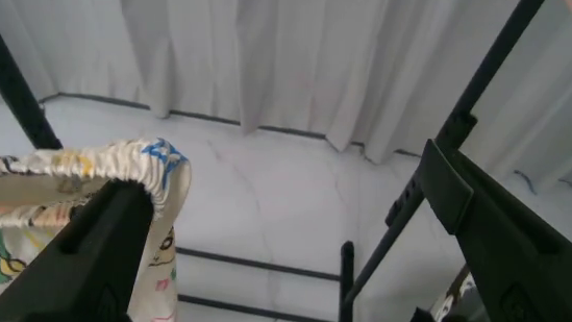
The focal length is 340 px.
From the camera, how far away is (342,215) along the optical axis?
124.3cm

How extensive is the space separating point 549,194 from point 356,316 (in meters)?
1.030

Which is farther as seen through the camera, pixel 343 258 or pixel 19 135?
pixel 19 135

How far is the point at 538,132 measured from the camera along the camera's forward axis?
4.044 ft

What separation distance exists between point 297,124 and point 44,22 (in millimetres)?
1071

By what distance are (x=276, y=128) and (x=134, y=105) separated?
0.644 m

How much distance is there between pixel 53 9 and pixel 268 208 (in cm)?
109.3

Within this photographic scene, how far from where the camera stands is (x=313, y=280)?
1063 mm

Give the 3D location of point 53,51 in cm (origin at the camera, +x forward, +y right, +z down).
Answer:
(133.1, -96.0, -45.2)

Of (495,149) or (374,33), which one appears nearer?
(374,33)

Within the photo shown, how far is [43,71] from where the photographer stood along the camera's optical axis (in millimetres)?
1379

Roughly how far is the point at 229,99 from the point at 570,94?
1.189 metres

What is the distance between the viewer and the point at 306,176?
52.72 inches

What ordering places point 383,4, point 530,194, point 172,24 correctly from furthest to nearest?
point 530,194
point 172,24
point 383,4

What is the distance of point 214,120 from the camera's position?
4.850 feet

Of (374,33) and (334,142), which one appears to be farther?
(334,142)

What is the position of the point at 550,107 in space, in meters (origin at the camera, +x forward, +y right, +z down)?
(1.147, 0.877, -0.176)

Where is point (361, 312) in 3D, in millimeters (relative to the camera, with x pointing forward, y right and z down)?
(1019, 224, 453)

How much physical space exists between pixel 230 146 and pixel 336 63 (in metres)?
0.532

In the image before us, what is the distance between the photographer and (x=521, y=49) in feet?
3.431

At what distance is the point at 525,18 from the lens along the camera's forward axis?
14.96 inches

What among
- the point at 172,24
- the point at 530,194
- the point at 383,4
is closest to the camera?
the point at 383,4

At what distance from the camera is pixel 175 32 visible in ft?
4.098
